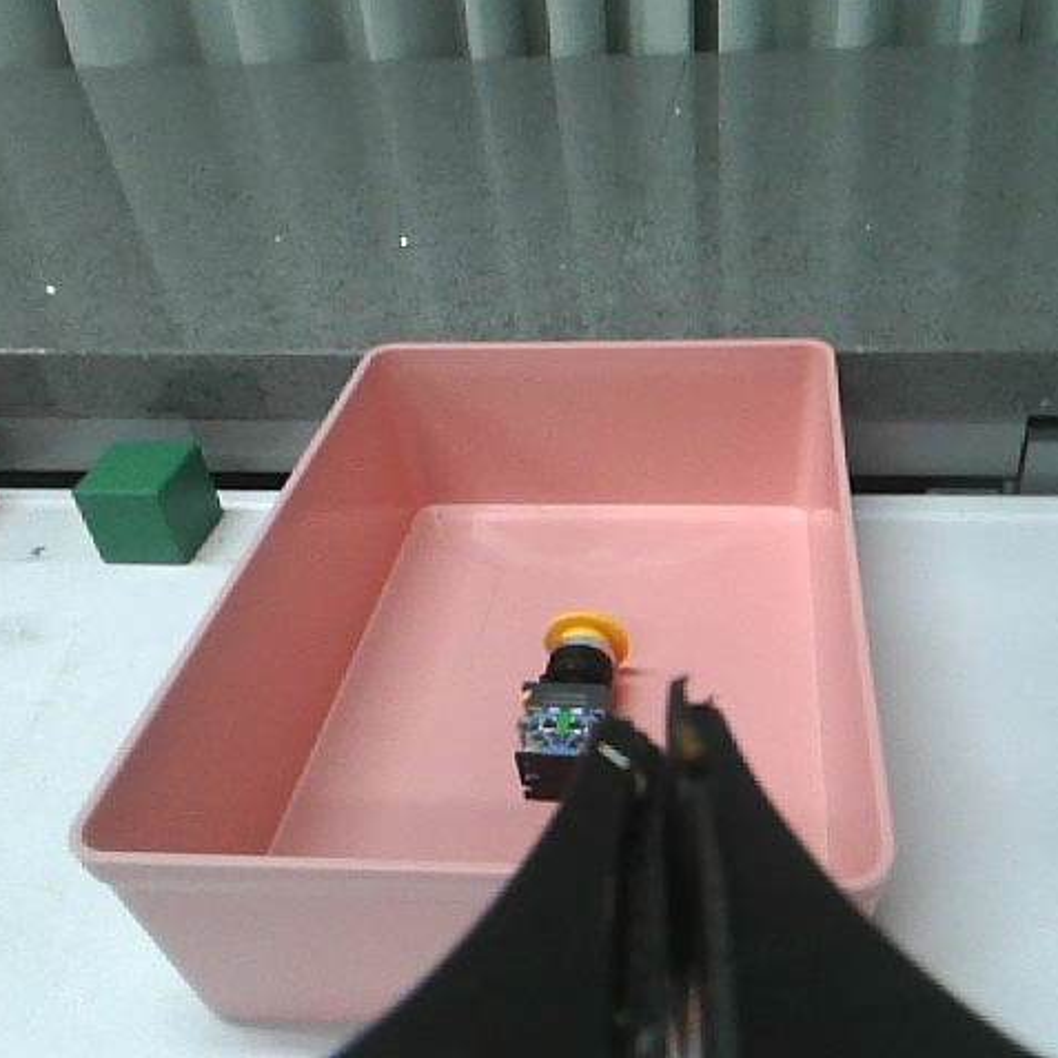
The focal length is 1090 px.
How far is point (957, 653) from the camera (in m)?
0.505
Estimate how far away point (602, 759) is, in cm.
10.1
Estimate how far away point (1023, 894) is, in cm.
40.4
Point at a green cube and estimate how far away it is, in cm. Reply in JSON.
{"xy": [147, 497], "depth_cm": 56.6}
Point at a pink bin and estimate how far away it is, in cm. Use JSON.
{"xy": [309, 815], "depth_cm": 44.7}
